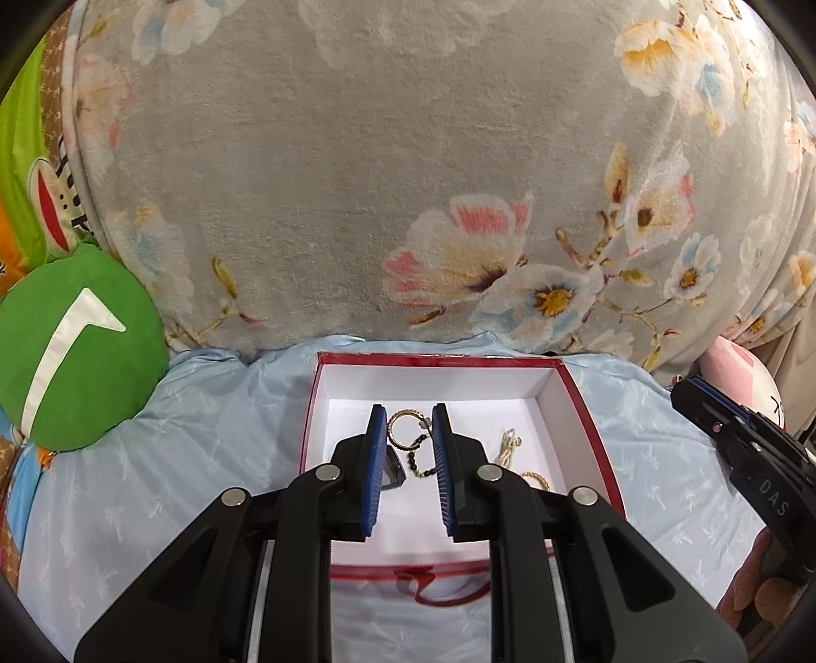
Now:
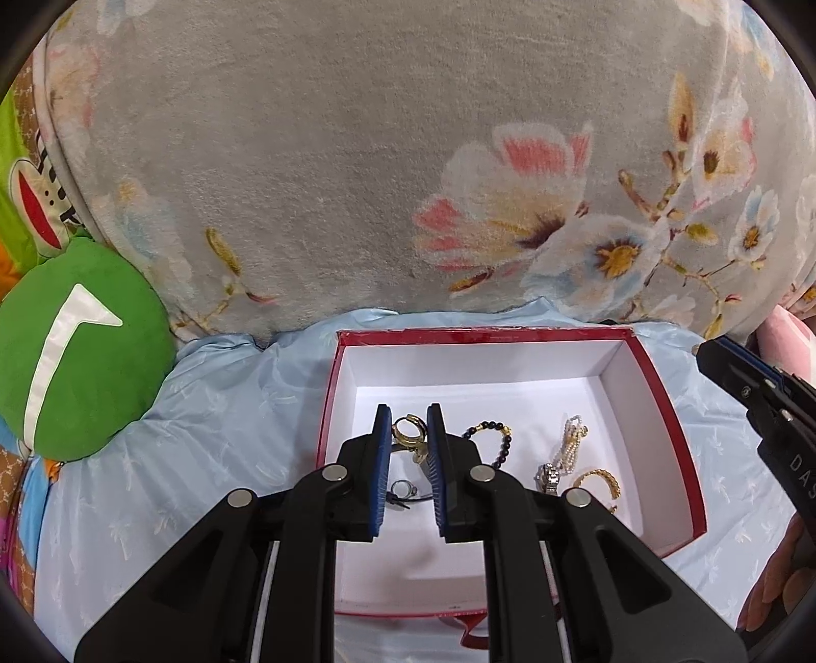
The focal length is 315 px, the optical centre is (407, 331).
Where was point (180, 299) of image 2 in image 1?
[178, 313]
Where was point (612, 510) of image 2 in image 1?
hidden
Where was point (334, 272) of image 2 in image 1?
[316, 303]
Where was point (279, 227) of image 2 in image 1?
[275, 263]
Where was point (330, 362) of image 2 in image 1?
[310, 377]
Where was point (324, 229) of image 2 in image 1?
[311, 268]
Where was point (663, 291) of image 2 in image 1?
[600, 327]
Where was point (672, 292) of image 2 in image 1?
[609, 328]
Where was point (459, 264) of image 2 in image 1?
[417, 303]
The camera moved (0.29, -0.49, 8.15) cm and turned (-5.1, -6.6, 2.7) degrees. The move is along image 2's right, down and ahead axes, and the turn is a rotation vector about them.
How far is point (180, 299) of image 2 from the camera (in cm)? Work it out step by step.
Match in image 1: (178, 313)
Lens distortion: too large to triangulate
Depth by eye: about 36.0 cm
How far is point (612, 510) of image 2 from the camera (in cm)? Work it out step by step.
Match in image 1: hidden, so can't triangulate
Depth by eye: about 23.2 cm
